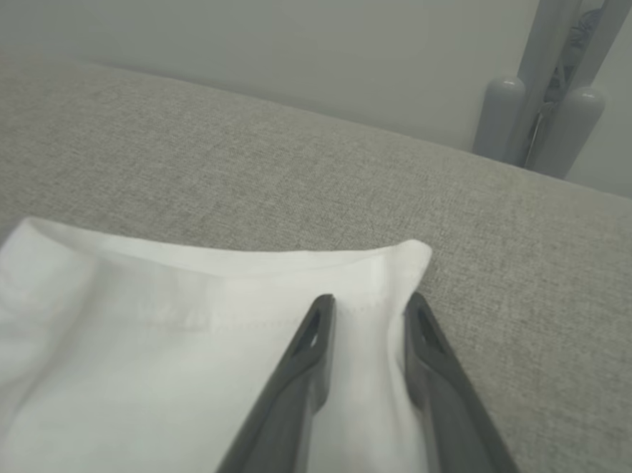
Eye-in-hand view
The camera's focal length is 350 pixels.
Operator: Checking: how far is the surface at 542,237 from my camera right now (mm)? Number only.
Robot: 133
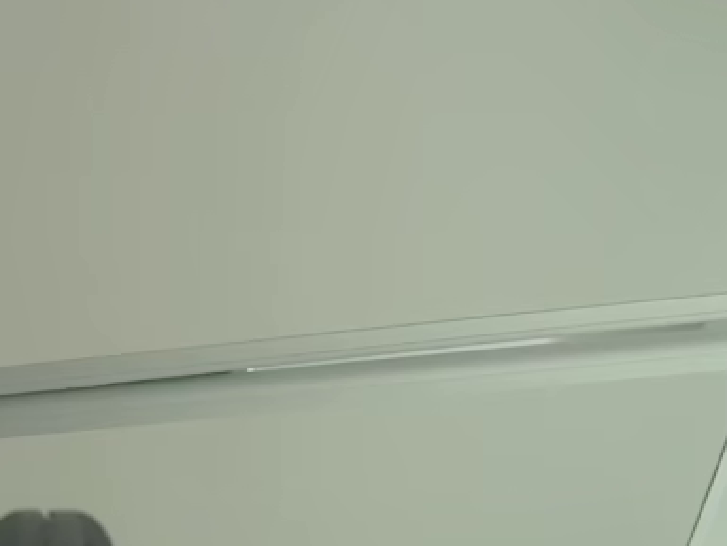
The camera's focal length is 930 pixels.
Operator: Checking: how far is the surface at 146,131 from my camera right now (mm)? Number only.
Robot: 514
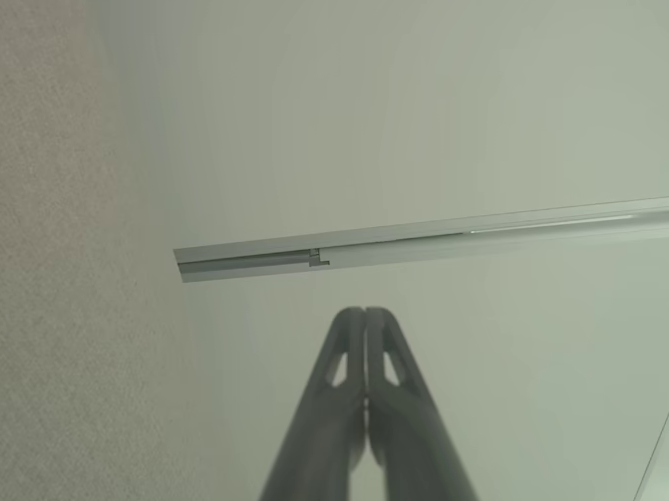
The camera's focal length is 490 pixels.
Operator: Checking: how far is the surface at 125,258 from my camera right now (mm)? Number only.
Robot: 353
